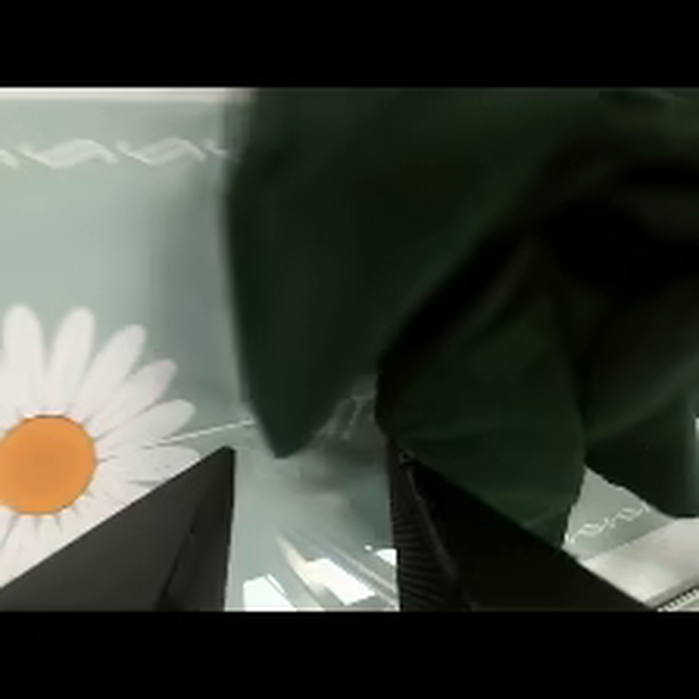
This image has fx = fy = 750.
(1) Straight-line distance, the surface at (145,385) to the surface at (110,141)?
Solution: 9.4 cm
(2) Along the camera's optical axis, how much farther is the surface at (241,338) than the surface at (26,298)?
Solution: 4.5 cm
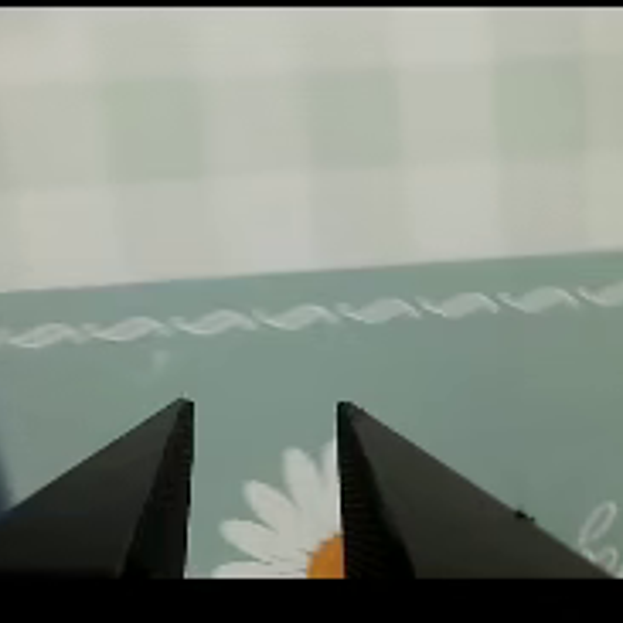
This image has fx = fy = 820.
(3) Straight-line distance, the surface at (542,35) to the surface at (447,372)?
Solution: 14.7 cm
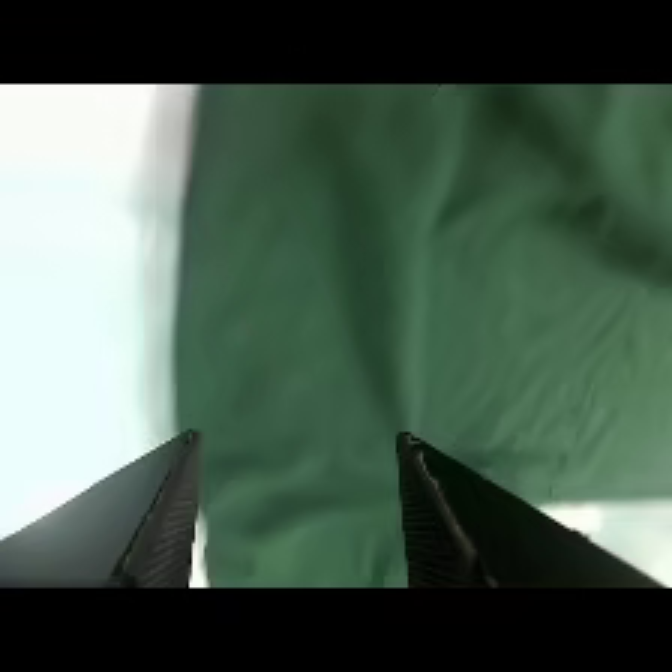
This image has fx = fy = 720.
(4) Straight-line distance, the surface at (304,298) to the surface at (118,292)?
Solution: 7.7 cm
